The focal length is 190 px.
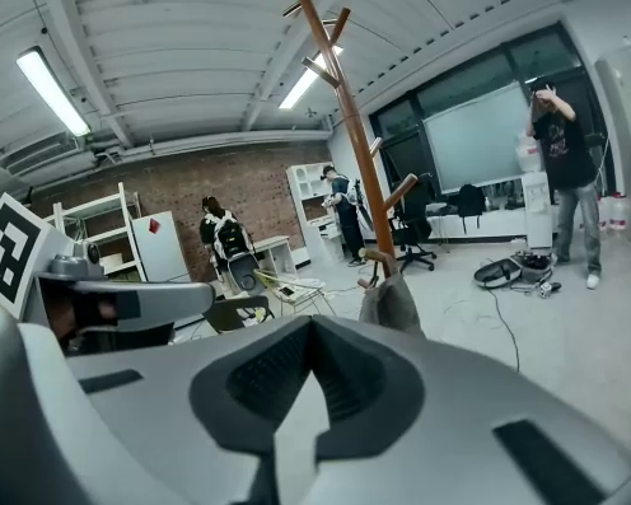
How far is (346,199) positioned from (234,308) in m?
1.957

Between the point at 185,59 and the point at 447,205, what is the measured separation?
11.897 feet

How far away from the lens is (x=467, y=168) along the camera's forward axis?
210.0cm

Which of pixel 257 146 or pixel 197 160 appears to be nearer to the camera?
pixel 197 160

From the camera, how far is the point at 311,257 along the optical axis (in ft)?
11.291

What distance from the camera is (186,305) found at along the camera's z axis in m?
0.122

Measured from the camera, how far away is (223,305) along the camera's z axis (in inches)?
42.96

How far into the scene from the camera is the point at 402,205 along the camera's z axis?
315.2 centimetres

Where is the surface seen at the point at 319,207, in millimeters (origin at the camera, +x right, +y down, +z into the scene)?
(84, -817, 3460)

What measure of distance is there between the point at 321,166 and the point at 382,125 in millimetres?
1351

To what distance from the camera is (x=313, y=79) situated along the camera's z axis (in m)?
1.524

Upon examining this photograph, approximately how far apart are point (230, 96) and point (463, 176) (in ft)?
11.058

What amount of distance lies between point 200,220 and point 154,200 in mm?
741

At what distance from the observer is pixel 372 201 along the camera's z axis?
350 mm

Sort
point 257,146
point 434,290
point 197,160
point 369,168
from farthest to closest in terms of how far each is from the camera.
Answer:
point 257,146 > point 197,160 > point 434,290 > point 369,168

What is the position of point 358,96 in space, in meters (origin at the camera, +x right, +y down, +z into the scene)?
(0.734, -2.577, 2.516)

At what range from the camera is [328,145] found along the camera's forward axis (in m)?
3.597

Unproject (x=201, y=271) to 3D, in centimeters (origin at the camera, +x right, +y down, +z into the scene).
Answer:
(-167.0, 32.2, 261.2)

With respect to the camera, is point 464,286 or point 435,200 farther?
point 435,200

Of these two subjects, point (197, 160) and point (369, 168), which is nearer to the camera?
point (369, 168)

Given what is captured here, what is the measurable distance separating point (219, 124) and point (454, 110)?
3.517 meters

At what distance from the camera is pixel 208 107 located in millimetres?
1884

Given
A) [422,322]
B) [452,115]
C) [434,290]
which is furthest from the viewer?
[452,115]
